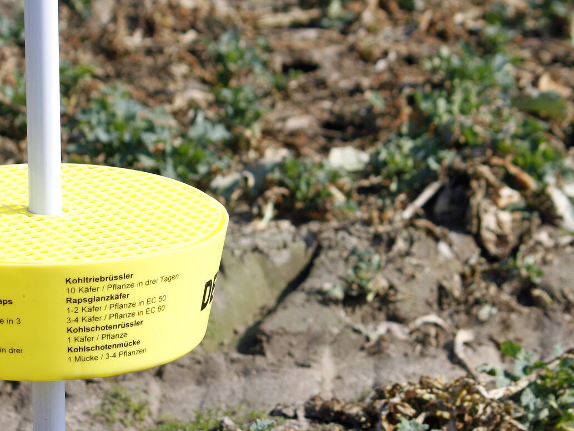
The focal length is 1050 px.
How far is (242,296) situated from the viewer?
15.5 ft

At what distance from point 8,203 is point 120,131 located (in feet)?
9.93

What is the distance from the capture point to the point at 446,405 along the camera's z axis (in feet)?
12.7

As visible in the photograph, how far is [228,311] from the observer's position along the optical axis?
464 centimetres

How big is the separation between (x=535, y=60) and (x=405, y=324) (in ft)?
9.72

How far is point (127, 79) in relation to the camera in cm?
660

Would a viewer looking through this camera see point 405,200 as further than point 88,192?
Yes

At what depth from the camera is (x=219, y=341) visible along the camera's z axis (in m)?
4.56

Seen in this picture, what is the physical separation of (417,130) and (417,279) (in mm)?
1166

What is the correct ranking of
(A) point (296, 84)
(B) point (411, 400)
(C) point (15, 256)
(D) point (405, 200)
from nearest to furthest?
1. (C) point (15, 256)
2. (B) point (411, 400)
3. (D) point (405, 200)
4. (A) point (296, 84)

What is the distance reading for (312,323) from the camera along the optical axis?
458cm

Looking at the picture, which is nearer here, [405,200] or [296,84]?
[405,200]

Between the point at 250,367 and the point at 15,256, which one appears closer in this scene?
the point at 15,256

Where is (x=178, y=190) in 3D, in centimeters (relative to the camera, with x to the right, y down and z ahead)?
(-25, -6, 244)

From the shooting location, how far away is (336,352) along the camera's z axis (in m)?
4.51

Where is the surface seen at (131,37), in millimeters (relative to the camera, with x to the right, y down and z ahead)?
(-1028, -1179, 7110)

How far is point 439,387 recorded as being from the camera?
398 cm

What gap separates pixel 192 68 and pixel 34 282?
15.7 feet

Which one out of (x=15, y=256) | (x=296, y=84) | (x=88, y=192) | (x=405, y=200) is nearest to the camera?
(x=15, y=256)

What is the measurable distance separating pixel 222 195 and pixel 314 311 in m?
0.92

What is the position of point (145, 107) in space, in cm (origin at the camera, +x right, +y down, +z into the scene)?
(-81, -62, 613)

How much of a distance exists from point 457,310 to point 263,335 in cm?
92

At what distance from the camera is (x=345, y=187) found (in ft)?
17.4
